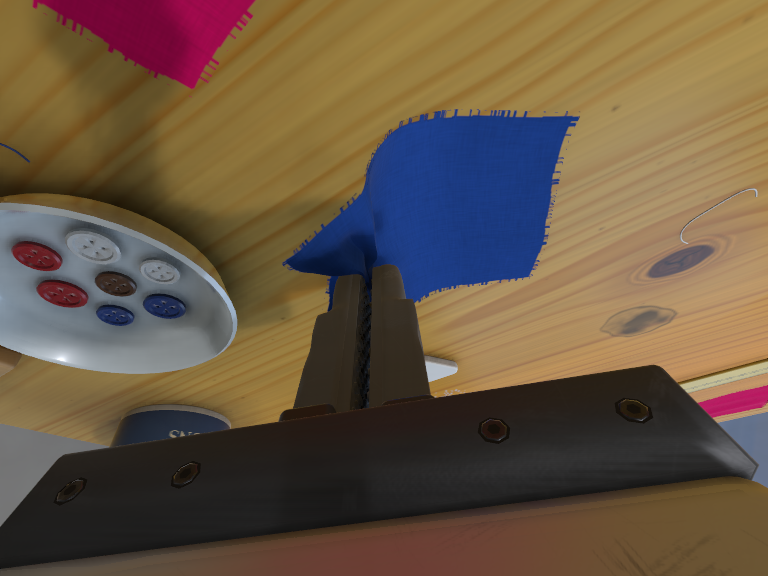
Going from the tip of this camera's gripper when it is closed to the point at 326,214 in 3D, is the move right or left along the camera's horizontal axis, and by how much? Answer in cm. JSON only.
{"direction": "left", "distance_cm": 2.1}

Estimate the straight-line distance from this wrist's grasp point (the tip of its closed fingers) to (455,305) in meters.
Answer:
0.088

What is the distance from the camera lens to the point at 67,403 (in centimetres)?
28.0

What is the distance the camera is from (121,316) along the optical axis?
19.7cm

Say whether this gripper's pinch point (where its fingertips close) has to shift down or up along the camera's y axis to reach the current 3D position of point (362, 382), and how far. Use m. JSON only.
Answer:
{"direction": "down", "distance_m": 0.027}

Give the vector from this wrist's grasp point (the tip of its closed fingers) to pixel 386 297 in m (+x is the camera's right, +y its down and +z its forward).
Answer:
(0.006, 0.003, -0.029)

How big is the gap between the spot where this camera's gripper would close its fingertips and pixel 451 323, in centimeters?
10.3

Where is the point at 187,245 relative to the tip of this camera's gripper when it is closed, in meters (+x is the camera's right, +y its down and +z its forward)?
(-0.079, -0.018, 0.004)

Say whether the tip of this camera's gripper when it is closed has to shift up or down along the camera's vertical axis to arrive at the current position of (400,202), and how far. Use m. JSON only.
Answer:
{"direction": "up", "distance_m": 0.035}

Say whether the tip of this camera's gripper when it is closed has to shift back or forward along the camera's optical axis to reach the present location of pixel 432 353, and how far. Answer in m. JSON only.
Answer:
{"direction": "forward", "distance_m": 0.117}

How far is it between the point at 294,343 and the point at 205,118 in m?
0.150

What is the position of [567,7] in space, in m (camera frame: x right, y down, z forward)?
(0.055, -0.084, 0.111)

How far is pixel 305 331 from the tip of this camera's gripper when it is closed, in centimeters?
9.6

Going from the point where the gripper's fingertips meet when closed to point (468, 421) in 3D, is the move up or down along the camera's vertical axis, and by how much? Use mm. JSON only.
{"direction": "down", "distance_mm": 21}

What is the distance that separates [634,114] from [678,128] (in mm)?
23

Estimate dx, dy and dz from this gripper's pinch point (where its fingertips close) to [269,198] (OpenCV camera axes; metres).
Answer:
(-0.043, -0.038, 0.002)

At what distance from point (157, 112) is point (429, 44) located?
92 millimetres

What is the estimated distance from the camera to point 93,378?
255 millimetres

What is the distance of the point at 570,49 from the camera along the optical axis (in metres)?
0.120

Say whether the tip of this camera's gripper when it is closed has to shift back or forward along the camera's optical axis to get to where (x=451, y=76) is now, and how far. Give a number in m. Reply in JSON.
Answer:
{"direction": "back", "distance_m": 0.029}
